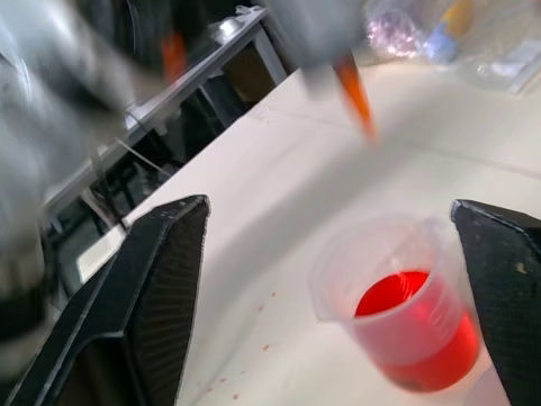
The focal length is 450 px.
Point column 156, row 292 — depth in m?
=> 0.067
In this image, is point column 395, row 132 over 0.6 m away from the camera?
=> no
From this vantage point, how far off is point column 278, row 328 in m?
=> 0.370
Say the depth of point column 460, row 304. Use m.
=> 0.252
For this image, determine the depth of point column 402, row 354. Use m.
=> 0.248
What's the depth of point column 261, row 138 in this frame in m?
=> 0.663
Say the depth of point column 416, row 173. Use m.
=> 0.421
